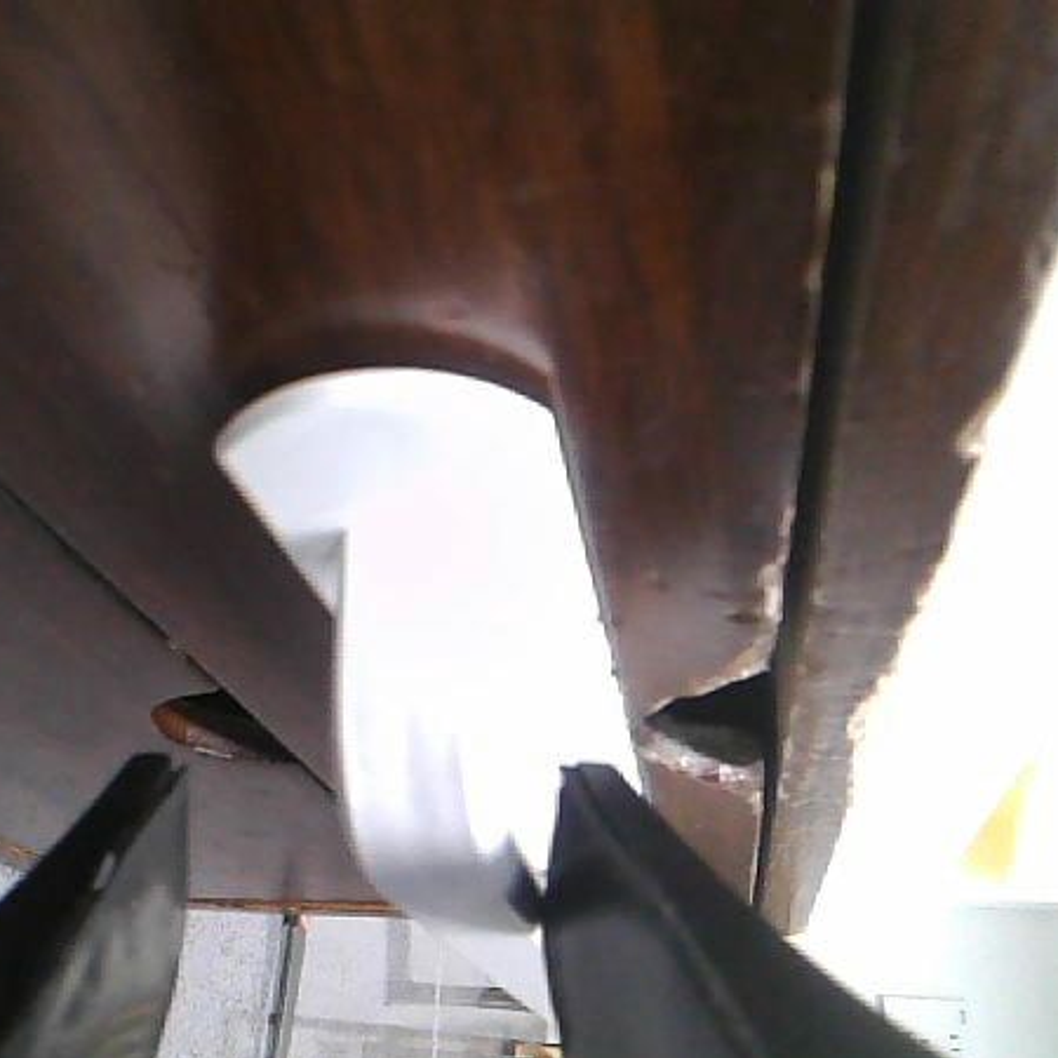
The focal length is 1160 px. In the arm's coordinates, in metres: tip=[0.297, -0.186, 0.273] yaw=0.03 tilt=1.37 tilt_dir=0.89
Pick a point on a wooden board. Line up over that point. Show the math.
Wooden board: pixel (974, 95)
Going straight down, the gripper lands at: (373, 846)
Gap right in the image ≈ -0.054 m (measured parallel to the ground, though from here the point appears right of the landing spot)
Gap up in the image ≈ 0.033 m
Image right, in the arm's axes = (cos(yaw), sin(yaw)) = (cos(0.03), sin(0.03)) = (1.000, 0.030)
Image up, in the arm's axes = (-sin(yaw), cos(yaw)) = (-0.030, 1.000)
Move = gap right × image right + gap up × image up = -0.054 × (1.000, 0.030) + 0.033 × (-0.030, 1.000) = (-0.055, 0.031) m
Goal = tip + move = (0.297, -0.186) + (-0.055, 0.031) = (0.242, -0.155) m
Length of the move = √((-0.055)² + 0.031²) = 0.063 m
Lined up before moving (within 0.02 m)? 0.063 ≥ 0.02, so no
